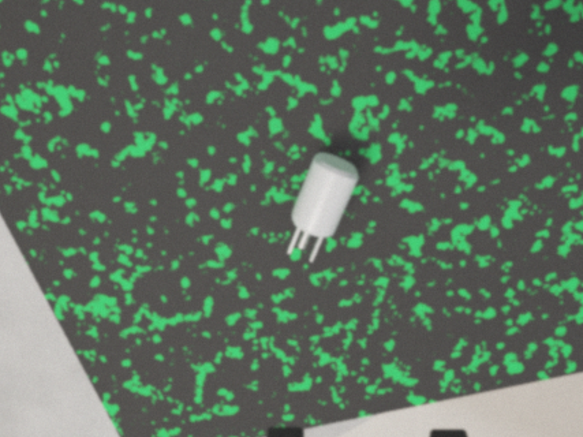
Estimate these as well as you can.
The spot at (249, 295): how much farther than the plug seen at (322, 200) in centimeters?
5.8 cm

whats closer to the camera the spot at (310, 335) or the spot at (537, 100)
The spot at (537, 100)

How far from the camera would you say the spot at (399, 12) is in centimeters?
23.5 cm

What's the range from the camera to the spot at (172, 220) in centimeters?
28.1 cm

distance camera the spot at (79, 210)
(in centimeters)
28.3 cm

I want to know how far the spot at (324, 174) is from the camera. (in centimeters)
23.5 cm

